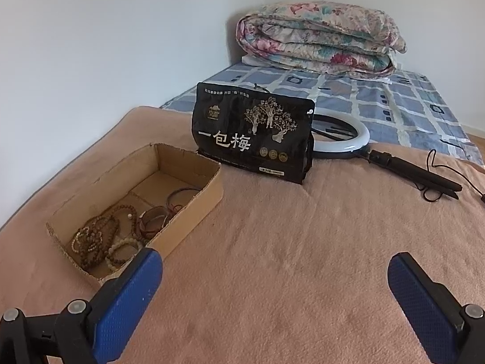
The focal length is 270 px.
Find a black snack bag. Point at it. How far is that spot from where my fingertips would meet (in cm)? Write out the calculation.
Where the fingertips would meet: at (274, 245), depth ≈ 12.9 cm
Black snack bag: at (259, 131), depth ≈ 48.4 cm
Forward = object depth - fingertip depth = 48.4 - 12.9 = 35.5 cm
Right of the fingertips ≈ -2.3 cm
Down from the fingertips ≈ -10.6 cm
Total distance = √(forward² + right² + down²) = √(35.5² + (-2.3)² + (-10.6)²) = 37.1 cm
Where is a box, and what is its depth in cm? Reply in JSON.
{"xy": [143, 179], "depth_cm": 47.2}
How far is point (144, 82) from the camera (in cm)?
72.9
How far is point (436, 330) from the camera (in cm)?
6.4
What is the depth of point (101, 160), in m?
0.528
